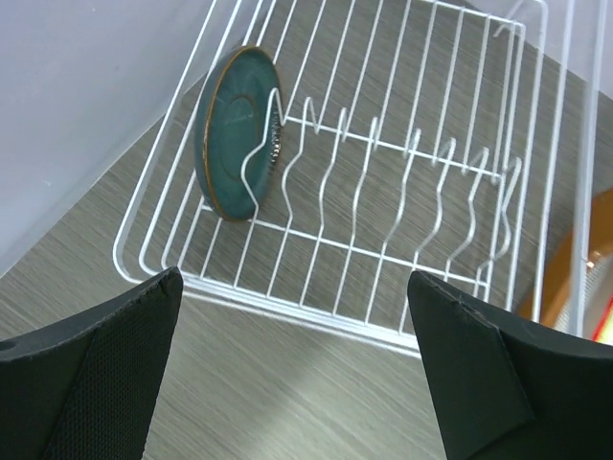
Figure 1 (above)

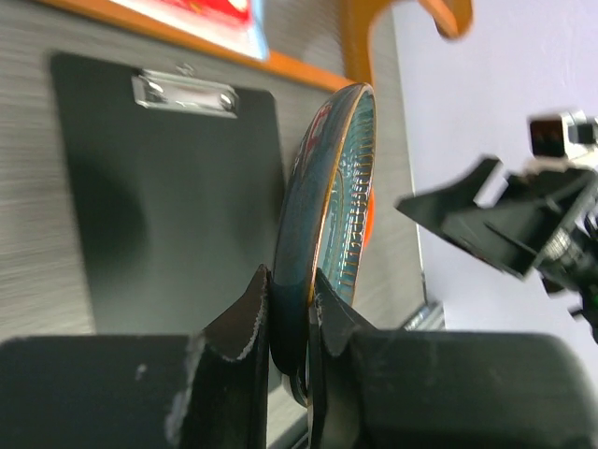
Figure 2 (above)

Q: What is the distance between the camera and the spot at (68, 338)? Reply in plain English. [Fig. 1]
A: From the lens, the spot at (68, 338) is about 7.9 cm away.
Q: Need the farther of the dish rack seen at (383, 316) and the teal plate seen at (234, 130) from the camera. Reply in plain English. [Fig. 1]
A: Seen from the camera, of the dish rack seen at (383, 316) and the teal plate seen at (234, 130) the further one is the dish rack.
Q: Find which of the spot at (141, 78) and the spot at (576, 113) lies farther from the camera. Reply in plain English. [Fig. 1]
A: Between the spot at (141, 78) and the spot at (576, 113), the greater distance from the camera belongs to the spot at (576, 113).
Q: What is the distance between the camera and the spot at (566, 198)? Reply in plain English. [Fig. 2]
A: The spot at (566, 198) lies at roughly 28.7 cm from the camera.
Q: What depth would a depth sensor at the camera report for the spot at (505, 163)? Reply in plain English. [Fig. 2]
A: The camera sees the spot at (505, 163) at a depth of 69.7 cm.
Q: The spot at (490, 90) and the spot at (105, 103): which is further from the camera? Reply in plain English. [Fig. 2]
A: Between the spot at (105, 103) and the spot at (490, 90), the one that lies farther from the camera is the spot at (490, 90).
